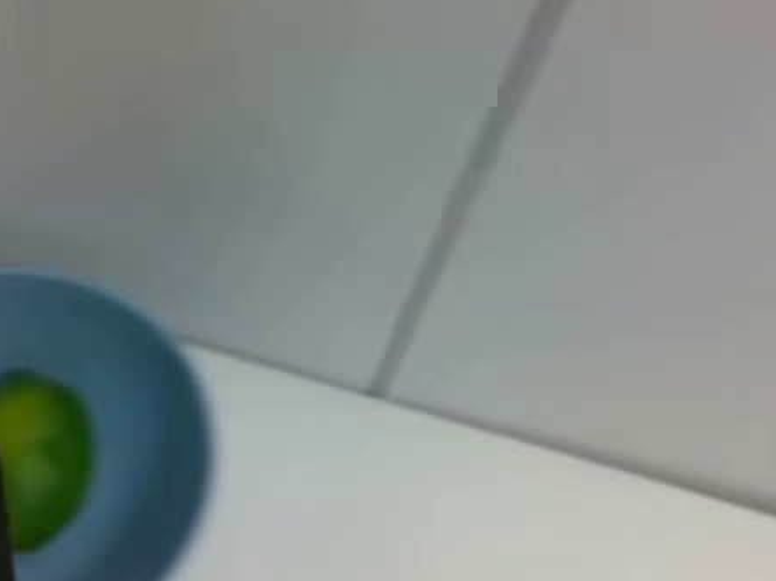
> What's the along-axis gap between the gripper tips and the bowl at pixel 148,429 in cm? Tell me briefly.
Around 34.0 cm forward.
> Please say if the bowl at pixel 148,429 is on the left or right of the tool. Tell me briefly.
Looks like left.
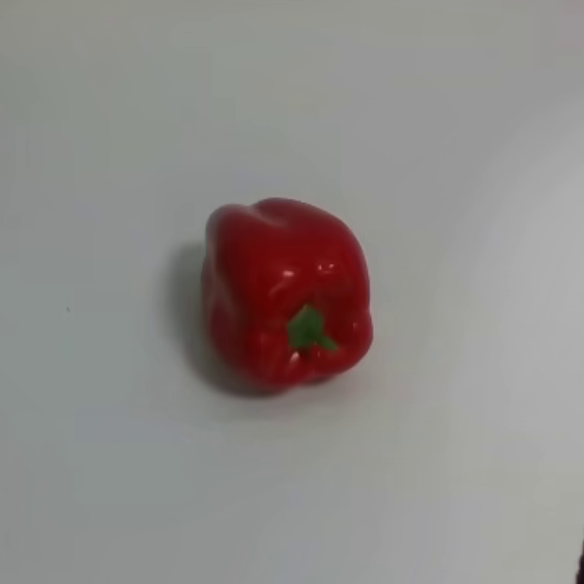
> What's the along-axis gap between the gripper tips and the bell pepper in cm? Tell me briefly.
Around 29.4 cm forward.
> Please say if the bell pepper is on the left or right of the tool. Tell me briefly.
Looks like right.
